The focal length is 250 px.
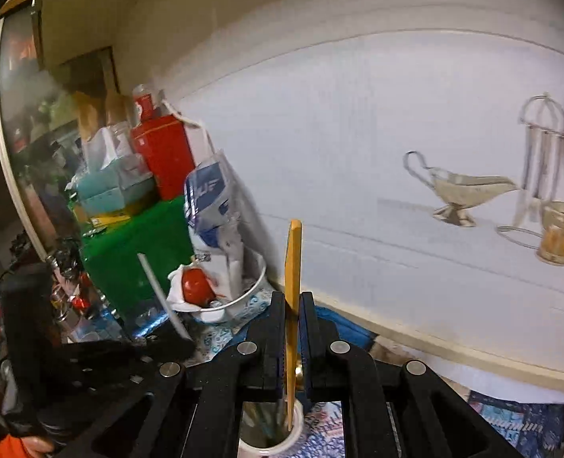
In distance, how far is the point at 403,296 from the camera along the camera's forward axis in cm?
33.6

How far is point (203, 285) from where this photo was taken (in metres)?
0.447

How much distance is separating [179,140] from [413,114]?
1.564 feet

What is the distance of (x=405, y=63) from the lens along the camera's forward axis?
0.184 meters

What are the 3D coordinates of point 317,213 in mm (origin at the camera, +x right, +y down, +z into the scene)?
(55, -24, 376)

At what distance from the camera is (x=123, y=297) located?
0.446 m

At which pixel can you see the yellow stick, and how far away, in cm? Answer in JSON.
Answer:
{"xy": [293, 294], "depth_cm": 11.1}

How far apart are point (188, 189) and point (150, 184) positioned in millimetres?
213

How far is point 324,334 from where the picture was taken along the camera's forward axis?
88 mm

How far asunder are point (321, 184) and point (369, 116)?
12.5 centimetres

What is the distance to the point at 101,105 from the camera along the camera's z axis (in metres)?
0.643

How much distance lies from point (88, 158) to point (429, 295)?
737 millimetres

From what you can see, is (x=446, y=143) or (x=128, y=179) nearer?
(x=446, y=143)

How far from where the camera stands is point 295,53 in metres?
0.255

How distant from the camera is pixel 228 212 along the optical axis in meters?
0.388

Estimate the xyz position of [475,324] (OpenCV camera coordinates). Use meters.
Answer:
(0.287, 0.138, 0.258)

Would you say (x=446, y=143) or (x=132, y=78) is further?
(x=132, y=78)
